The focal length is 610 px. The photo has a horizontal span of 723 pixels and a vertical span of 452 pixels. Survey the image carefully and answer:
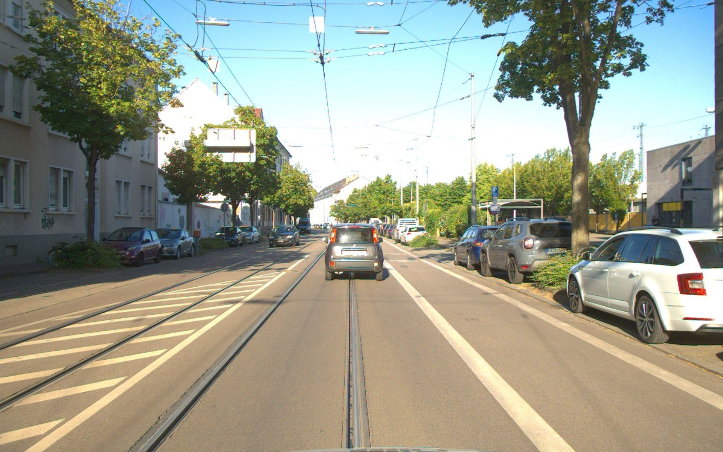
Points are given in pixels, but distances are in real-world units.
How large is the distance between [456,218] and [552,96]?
32.0 meters

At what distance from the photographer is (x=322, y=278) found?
17.0 metres

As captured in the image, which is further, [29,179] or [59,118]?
[29,179]

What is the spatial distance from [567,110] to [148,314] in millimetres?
9666

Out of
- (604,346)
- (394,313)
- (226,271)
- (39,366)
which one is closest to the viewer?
(39,366)

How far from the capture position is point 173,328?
29.2ft

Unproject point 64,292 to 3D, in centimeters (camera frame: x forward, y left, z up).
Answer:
(1455, 725, -159)

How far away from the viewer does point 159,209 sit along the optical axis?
38.2 metres

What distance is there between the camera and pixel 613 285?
30.2 ft

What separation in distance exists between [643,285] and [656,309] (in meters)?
0.39

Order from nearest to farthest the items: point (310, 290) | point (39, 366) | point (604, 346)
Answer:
point (39, 366) < point (604, 346) < point (310, 290)

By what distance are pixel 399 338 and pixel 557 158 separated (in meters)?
72.5

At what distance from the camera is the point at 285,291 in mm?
13965

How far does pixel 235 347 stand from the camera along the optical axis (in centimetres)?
767

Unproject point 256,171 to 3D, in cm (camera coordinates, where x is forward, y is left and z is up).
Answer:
(4904, 896, 393)

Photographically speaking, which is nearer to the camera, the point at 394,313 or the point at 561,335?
the point at 561,335

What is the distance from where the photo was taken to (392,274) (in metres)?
19.1

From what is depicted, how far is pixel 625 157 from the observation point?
59.9 m

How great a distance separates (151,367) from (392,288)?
8.53m

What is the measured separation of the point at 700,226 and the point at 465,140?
29.7 meters

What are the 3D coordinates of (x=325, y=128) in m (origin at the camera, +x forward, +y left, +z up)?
(25.68, 1.77, 3.77)

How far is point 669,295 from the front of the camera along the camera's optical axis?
7634mm

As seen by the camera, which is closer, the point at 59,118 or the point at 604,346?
the point at 604,346
